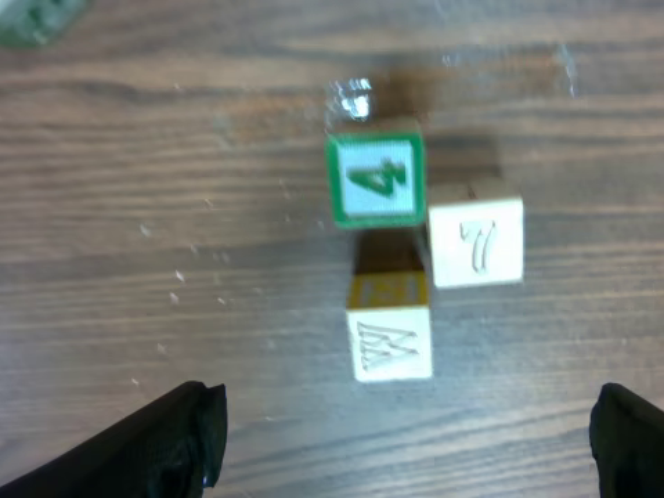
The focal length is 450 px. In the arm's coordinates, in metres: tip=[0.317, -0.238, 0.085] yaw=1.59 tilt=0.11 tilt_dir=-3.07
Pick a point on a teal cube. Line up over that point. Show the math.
Teal cube: at (372, 159)
Spot straight below the gripper: (391, 256)
Offset right in the image: about -0.005 m
Offset up in the image: about 0.043 m
Image right, in the arm's axes = (cos(yaw), sin(yaw)) = (cos(1.59), sin(1.59)) = (-0.019, 1.000)
Image up, in the arm's axes = (-sin(yaw), cos(yaw)) = (-1.000, -0.019)
Move = offset right * image right + offset up * image up = -0.005 * (-0.019, 1.000) + 0.043 * (-1.000, -0.019) = (-0.043, -0.006) m
Goal = tip + move = (0.317, -0.238) + (-0.043, -0.006) = (0.274, -0.244) m
Length of the move = sqrt((-0.043)^2 + (-0.006)^2) = 0.043 m
Lined up before moving (within 0.02 m)? 0.043 >= 0.02, so no
